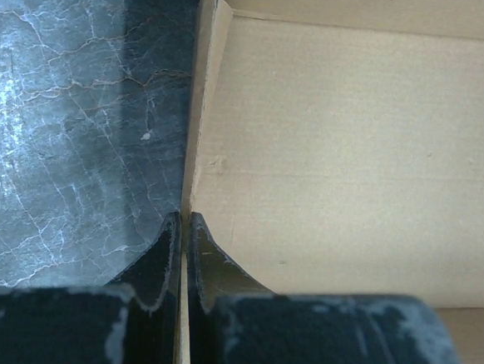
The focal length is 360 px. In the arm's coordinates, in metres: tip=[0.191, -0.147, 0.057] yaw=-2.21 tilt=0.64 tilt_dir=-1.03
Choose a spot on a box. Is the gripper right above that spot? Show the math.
Box: pixel (361, 172)
Where the gripper would land: (160, 184)
Gap right in the image ≈ 0.120 m
Gap up in the image ≈ 0.001 m
Image right, in the arm's axes = (cos(yaw), sin(yaw)) = (cos(-2.21), sin(-2.21)) = (-0.597, -0.803)
Image up, in the arm's axes = (-sin(yaw), cos(yaw)) = (0.803, -0.597)
Move = gap right × image right + gap up × image up = 0.120 × (-0.597, -0.803) + 0.001 × (0.803, -0.597) = (-0.071, -0.097) m
Goal = tip + move = (0.191, -0.147) + (-0.071, -0.097) = (0.120, -0.244) m
Length of the move = √((-0.071)² + (-0.097)²) = 0.120 m
Lined up (within 0.02 m)? 0.120 ≥ 0.02, so no
